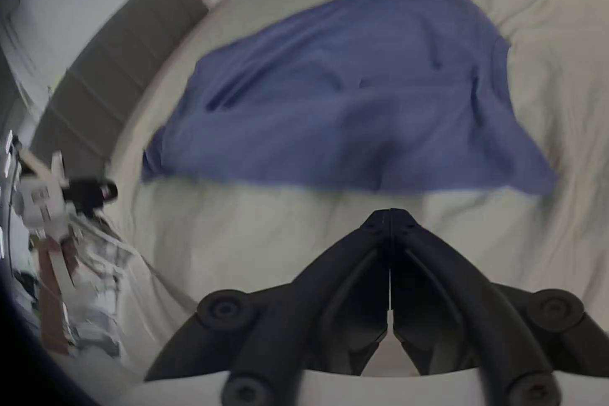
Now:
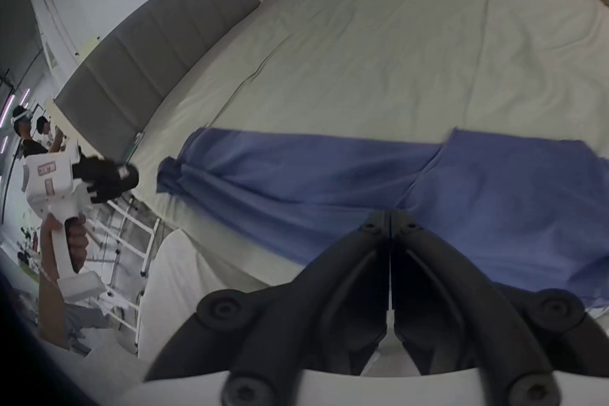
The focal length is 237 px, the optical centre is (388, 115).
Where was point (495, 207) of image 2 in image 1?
hidden
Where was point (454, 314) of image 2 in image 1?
on the gripper
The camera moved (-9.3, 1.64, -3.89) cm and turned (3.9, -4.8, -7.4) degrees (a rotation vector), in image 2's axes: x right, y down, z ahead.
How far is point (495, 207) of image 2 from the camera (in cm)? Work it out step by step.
Match in image 1: hidden, so can't triangulate
Estimated depth ~ 20.3 cm
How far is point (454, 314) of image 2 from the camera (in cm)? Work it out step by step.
Match in image 1: it moves with the camera, so can't triangulate
Estimated depth ~ 4.7 cm
